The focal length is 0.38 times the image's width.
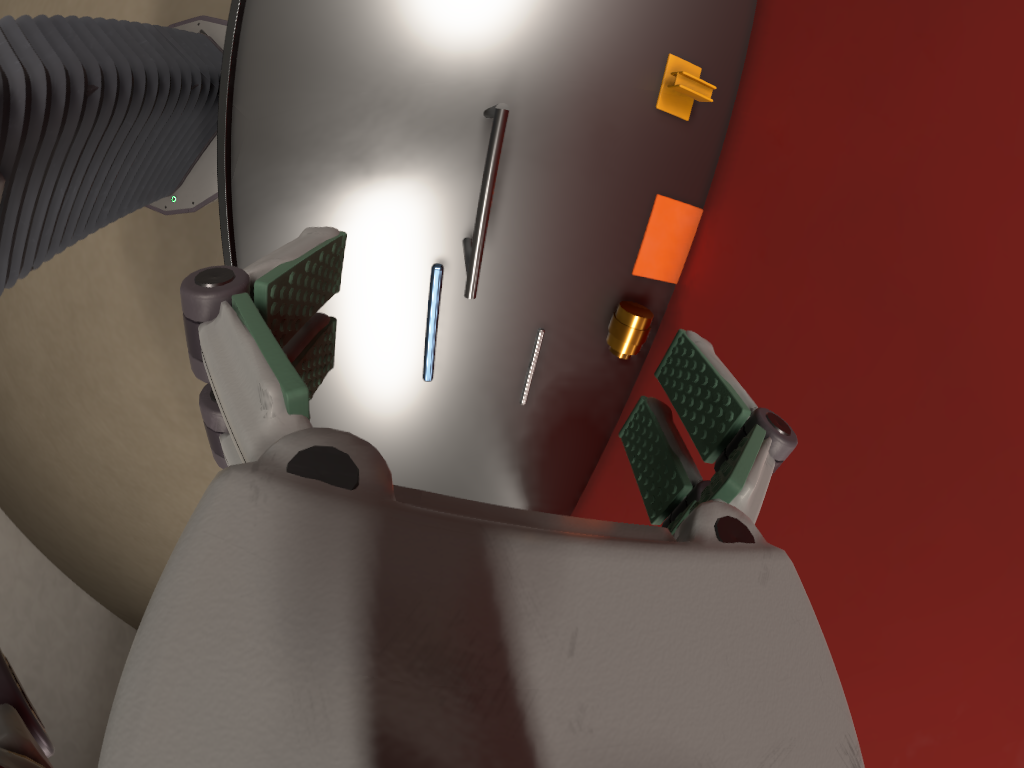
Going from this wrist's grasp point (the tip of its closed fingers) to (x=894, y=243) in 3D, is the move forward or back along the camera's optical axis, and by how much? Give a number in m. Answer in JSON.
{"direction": "forward", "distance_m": 0.069}

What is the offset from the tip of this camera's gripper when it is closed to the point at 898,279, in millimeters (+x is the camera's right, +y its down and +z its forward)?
(324, -73, 70)

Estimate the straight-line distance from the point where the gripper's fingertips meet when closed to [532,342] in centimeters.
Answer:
43.5

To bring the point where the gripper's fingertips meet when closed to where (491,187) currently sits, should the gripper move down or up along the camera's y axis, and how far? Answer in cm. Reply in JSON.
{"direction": "up", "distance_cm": 15.5}

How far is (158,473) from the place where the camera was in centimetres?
167.3

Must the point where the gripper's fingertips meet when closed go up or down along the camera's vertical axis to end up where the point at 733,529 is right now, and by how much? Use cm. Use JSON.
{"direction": "down", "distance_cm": 3.5}

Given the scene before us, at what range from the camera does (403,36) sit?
0.286 meters

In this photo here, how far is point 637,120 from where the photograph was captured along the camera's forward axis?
0.379 m

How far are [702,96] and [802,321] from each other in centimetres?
27.8

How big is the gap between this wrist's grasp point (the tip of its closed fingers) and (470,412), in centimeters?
50.4

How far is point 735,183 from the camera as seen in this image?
39.1 centimetres

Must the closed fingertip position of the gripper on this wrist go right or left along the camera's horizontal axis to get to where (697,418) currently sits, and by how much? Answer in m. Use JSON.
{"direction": "right", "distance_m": 0.059}

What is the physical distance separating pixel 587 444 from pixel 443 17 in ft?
2.311

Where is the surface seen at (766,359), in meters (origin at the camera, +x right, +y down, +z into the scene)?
(0.278, -0.027, 0.361)

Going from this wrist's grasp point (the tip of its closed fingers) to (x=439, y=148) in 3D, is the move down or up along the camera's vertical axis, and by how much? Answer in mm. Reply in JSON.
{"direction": "up", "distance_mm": 252}

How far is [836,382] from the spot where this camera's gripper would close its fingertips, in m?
0.334

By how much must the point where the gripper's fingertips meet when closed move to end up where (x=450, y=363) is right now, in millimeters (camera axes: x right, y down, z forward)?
(-86, -17, 432)

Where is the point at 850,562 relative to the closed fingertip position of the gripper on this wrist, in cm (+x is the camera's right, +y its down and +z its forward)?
(30.4, 17.1, 9.7)

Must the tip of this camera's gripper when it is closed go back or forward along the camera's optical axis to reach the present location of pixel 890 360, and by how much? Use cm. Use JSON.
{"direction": "forward", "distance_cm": 8.4}

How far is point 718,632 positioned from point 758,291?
17.57 inches
